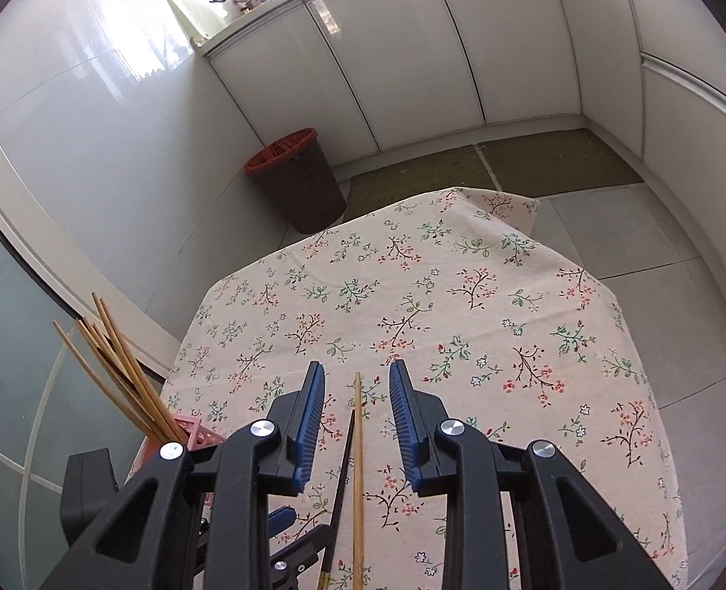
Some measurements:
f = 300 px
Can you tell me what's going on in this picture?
A gripper with two fingers is held over a table with a floral cloth, where thin sticks lie on the cloth and more stand in a holder, with pale cabinets and a tiled floor behind.

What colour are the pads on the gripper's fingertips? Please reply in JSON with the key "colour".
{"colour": "blue"}

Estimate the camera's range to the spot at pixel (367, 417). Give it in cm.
26.2

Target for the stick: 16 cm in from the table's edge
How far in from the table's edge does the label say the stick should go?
The label says the stick should go 16 cm in from the table's edge.

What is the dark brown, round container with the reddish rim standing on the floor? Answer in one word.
Bin

